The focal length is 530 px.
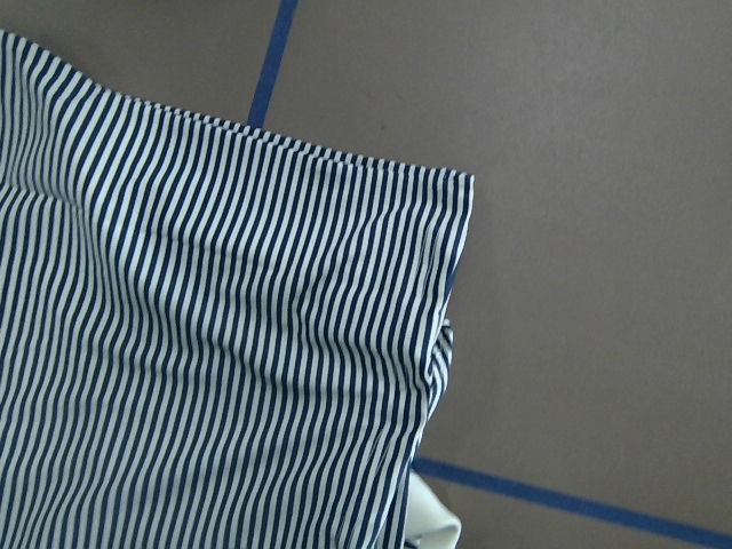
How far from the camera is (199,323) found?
0.29 metres

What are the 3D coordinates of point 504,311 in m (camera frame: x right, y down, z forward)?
(0.079, 0.022, 0.303)

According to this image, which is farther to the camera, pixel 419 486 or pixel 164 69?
pixel 164 69

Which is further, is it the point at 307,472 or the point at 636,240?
the point at 636,240

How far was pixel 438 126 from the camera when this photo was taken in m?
0.31

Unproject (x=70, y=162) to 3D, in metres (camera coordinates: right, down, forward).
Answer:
(-0.163, -0.060, 0.289)

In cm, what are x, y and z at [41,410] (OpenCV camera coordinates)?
(-18.1, 7.6, 29.3)

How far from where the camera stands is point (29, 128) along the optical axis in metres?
0.30

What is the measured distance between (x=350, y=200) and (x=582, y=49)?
0.17m

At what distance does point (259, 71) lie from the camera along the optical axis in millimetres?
312

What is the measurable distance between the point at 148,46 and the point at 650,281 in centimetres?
32.4

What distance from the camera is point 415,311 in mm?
284

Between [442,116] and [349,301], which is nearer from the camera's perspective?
[349,301]

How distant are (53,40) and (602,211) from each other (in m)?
0.34

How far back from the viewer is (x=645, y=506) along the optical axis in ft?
0.97

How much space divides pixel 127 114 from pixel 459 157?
0.19 m

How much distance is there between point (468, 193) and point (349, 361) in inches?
4.49

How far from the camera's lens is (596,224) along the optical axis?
309 millimetres

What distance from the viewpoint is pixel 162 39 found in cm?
31.2

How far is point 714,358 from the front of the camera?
30.3cm

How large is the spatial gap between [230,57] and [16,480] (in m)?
0.27
